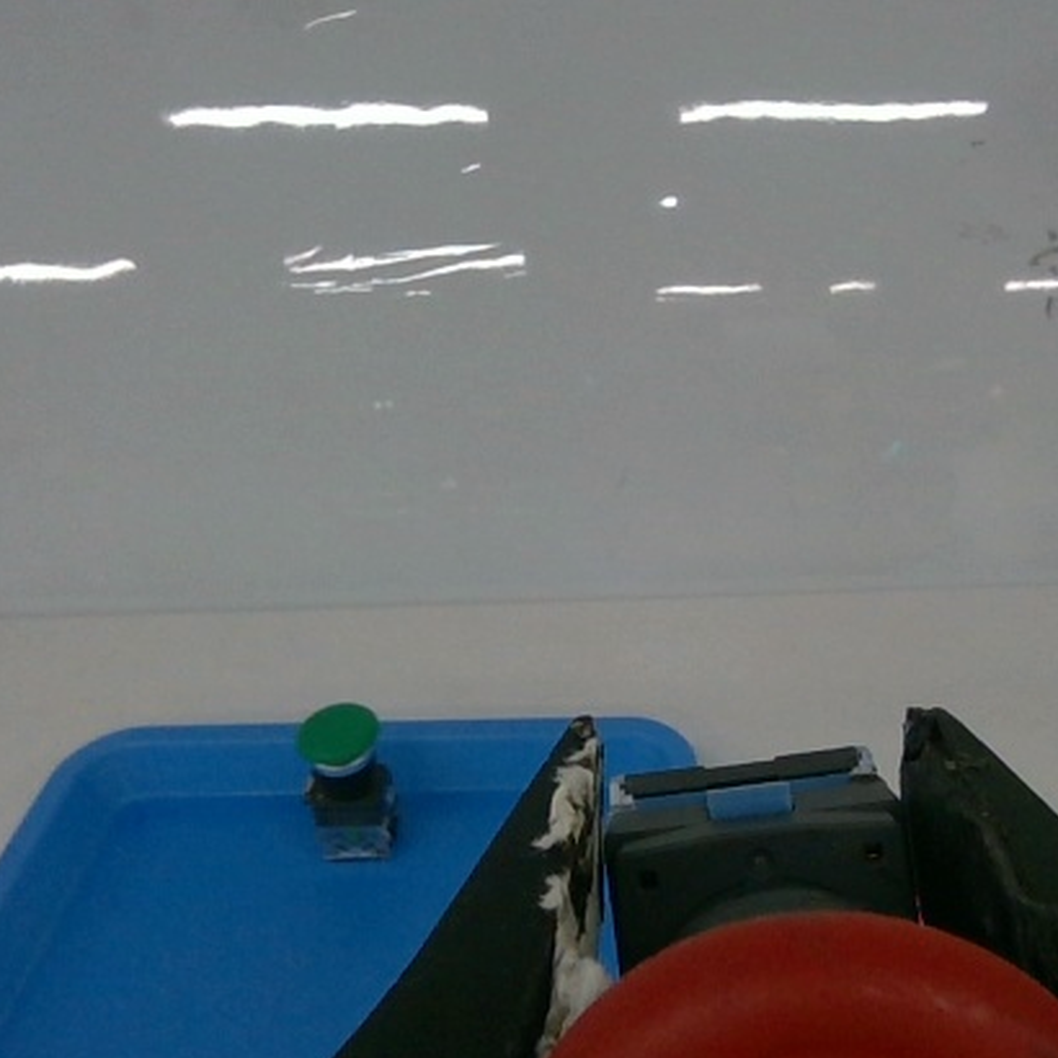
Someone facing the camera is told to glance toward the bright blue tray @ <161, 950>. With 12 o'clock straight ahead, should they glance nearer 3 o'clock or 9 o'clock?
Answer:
3 o'clock
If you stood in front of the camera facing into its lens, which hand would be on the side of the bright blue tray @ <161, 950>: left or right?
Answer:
right
